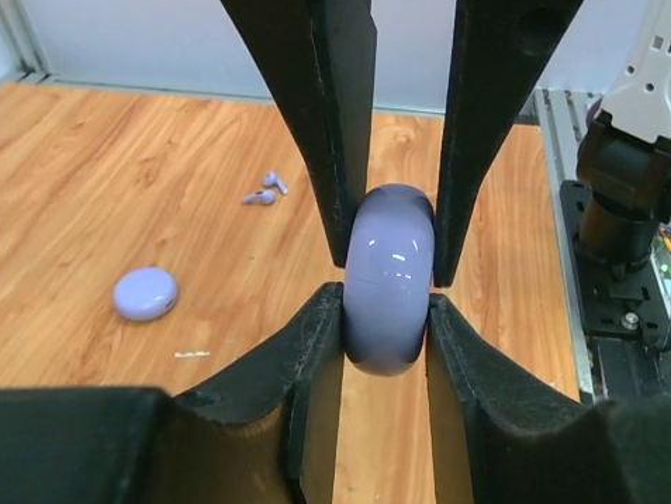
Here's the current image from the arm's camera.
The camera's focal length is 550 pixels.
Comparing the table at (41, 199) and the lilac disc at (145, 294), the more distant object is the table.
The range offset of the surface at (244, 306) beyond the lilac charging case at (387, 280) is 13.7 inches.
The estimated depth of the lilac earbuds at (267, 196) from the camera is 22.1 inches.
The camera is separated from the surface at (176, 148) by 25.2 inches.
